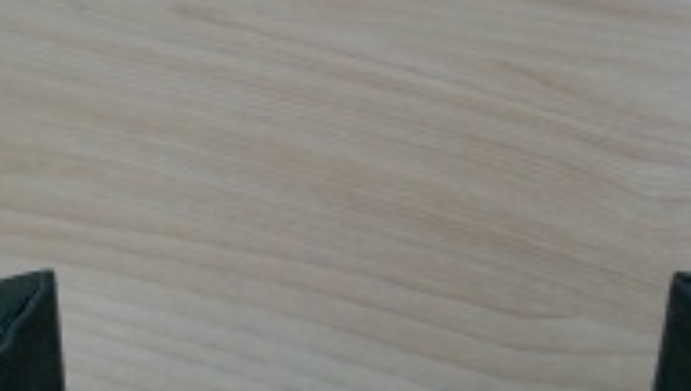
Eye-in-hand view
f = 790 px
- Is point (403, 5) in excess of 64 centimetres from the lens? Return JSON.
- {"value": false}
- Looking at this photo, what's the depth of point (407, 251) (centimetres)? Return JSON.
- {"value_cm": 20.9}
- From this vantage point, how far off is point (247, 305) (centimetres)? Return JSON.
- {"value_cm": 19.6}
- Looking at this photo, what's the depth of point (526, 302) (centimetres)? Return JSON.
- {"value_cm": 19.8}
